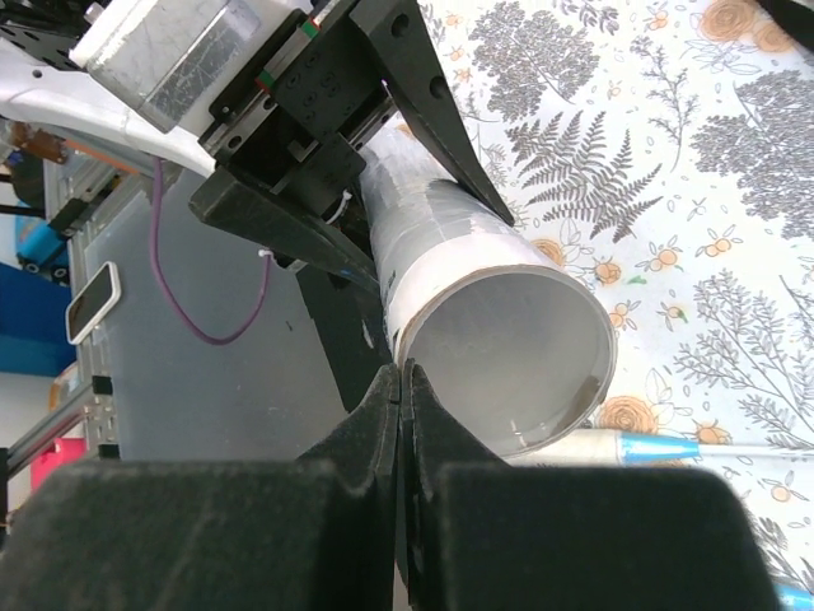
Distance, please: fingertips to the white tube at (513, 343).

0.046 m.

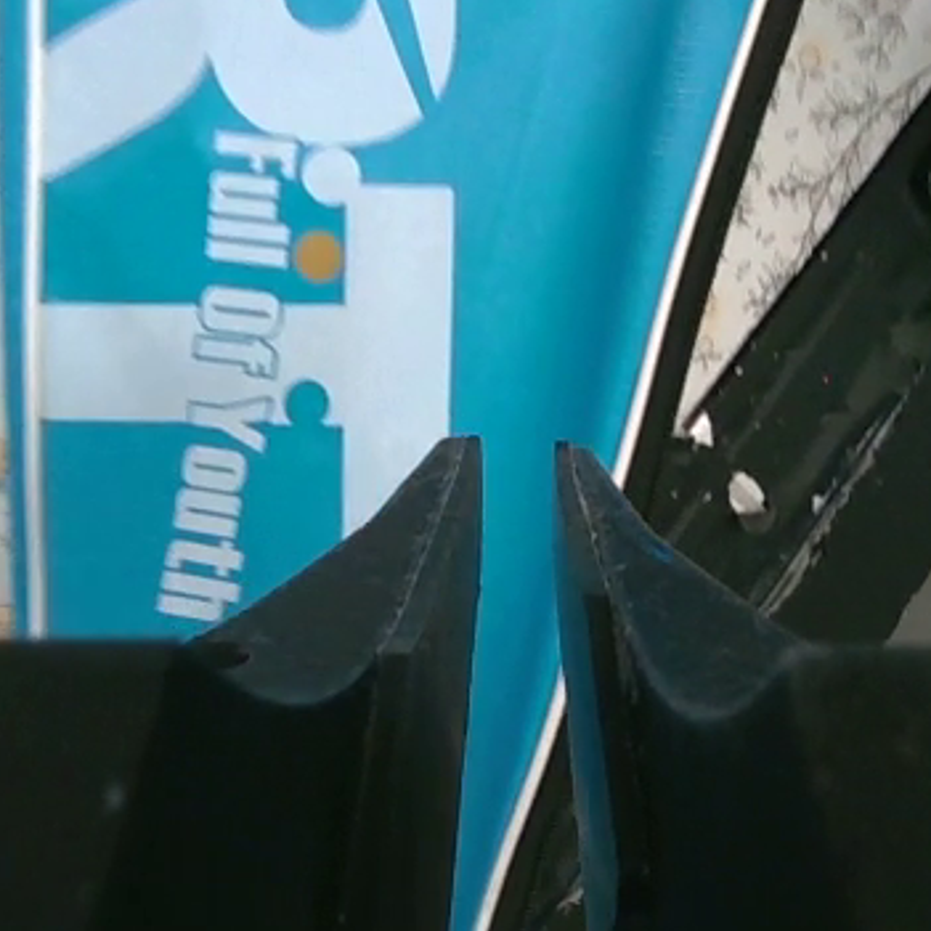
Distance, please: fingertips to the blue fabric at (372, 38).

0.176 m.

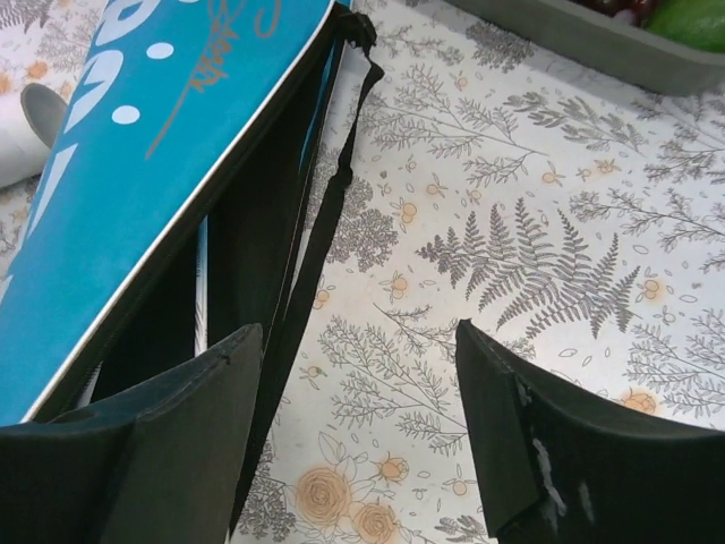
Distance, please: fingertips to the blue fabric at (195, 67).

0.237 m.

